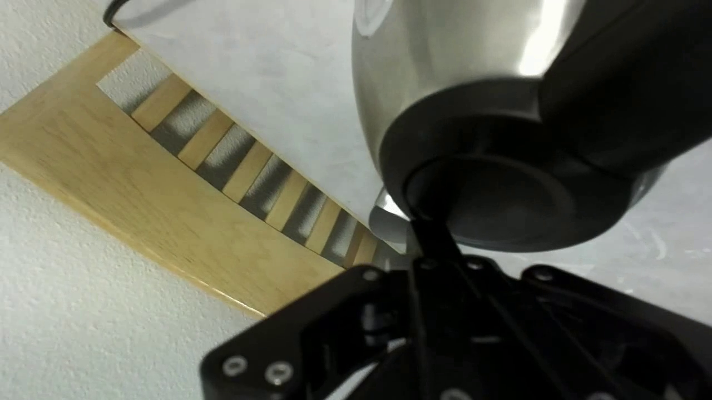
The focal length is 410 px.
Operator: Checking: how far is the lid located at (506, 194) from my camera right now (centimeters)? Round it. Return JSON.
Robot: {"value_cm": 14}
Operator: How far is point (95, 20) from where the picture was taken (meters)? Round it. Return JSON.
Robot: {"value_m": 0.46}
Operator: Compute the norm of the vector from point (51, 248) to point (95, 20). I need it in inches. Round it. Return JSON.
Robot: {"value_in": 10}
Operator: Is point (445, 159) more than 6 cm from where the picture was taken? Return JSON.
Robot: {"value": true}
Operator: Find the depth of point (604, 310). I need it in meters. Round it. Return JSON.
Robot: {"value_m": 0.10}
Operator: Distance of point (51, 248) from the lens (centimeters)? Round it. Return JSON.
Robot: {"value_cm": 42}
